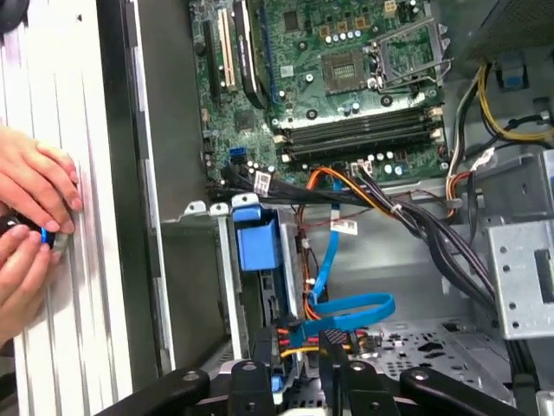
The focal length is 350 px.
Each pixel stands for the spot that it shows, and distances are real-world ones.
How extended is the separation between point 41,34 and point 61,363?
0.426 m

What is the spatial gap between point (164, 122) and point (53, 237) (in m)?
0.242

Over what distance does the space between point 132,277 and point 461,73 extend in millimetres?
342

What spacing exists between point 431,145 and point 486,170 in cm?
9.4

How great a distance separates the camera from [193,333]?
282 millimetres

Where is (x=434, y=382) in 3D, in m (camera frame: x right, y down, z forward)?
(0.050, 0.053, 0.106)

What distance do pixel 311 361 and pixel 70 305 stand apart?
0.326 metres

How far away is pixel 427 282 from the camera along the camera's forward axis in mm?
344

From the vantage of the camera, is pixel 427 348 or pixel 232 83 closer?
pixel 427 348

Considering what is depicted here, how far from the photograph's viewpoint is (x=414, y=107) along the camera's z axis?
332 mm

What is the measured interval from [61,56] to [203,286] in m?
0.363

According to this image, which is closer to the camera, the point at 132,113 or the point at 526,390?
the point at 526,390

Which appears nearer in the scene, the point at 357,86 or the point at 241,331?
the point at 241,331

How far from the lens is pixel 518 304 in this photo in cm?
18.4

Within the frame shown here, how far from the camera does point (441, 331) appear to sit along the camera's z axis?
32.7 centimetres

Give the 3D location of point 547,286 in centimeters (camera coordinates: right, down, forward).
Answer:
(14.6, 4.0, 18.2)

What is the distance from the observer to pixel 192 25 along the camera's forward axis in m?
0.387

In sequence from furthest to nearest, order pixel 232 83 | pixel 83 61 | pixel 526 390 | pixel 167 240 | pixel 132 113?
1. pixel 83 61
2. pixel 232 83
3. pixel 167 240
4. pixel 132 113
5. pixel 526 390

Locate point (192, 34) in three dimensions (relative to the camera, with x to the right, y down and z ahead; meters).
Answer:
(-0.093, -0.201, 0.386)

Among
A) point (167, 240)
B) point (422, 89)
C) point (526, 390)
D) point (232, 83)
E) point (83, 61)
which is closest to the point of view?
point (526, 390)

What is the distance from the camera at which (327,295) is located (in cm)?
35.6

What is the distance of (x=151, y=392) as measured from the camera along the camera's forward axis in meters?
0.097

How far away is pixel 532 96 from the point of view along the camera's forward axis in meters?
0.327
